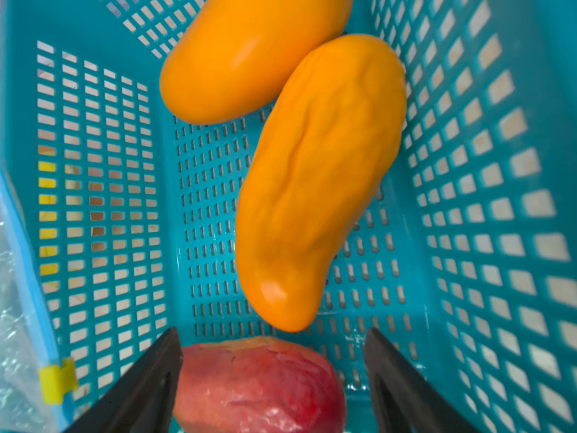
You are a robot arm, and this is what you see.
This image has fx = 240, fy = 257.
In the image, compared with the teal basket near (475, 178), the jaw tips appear lower.
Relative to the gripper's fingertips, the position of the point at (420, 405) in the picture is lower.
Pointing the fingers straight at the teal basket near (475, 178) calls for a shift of 81 millimeters to the right and 54 millimeters up.
